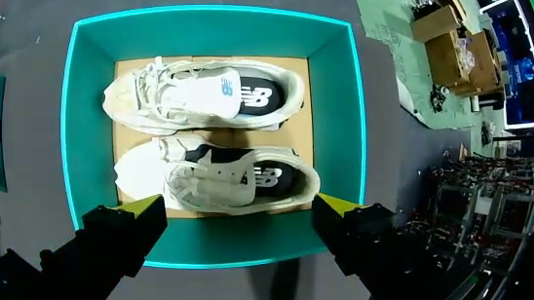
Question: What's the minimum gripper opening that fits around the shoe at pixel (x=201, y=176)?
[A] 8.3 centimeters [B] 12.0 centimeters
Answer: [A] 8.3 centimeters

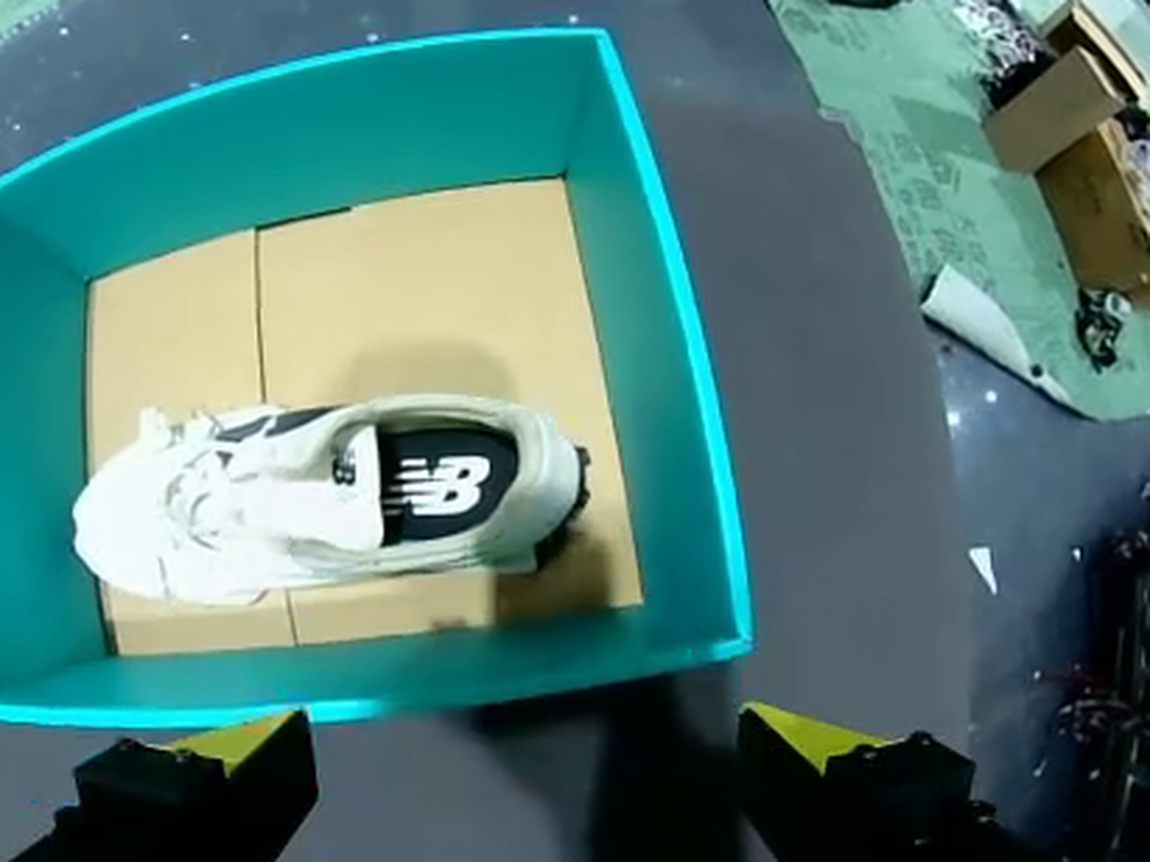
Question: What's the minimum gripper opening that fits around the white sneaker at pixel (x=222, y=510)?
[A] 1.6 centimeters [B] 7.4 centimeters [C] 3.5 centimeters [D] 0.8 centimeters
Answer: [B] 7.4 centimeters

